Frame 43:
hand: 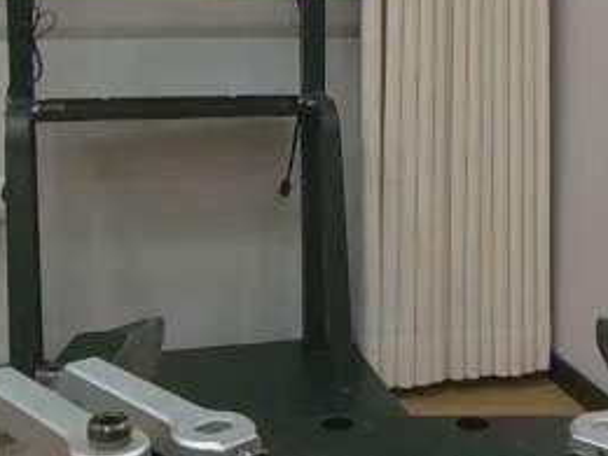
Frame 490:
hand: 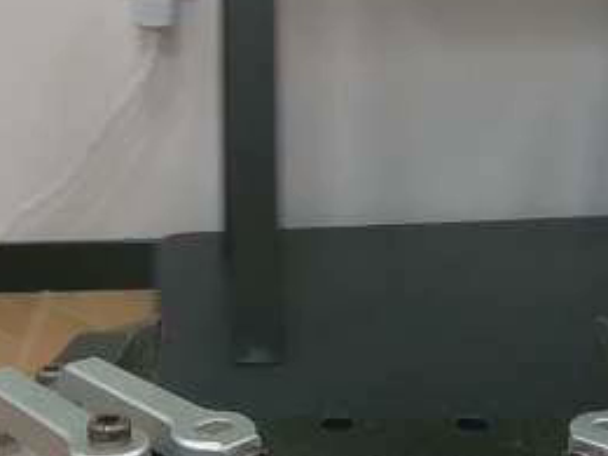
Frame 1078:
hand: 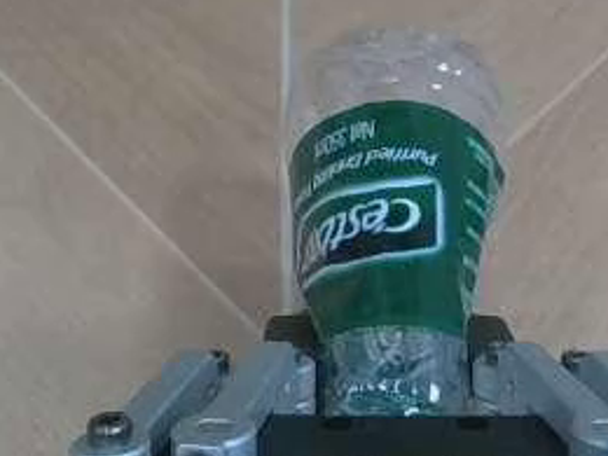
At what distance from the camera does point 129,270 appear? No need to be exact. 0.3 metres
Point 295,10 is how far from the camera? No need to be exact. 0.3 metres
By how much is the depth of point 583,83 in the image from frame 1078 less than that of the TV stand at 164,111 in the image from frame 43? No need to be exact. 1.1 metres
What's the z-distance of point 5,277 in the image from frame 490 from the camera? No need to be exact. 1.1 metres
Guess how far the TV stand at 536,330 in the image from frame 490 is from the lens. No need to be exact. 0.8 metres
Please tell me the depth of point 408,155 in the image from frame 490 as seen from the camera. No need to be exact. 1.1 metres
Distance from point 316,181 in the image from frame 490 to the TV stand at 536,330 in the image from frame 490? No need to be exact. 0.3 metres
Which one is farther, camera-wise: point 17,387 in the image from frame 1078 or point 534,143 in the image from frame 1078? point 534,143 in the image from frame 1078
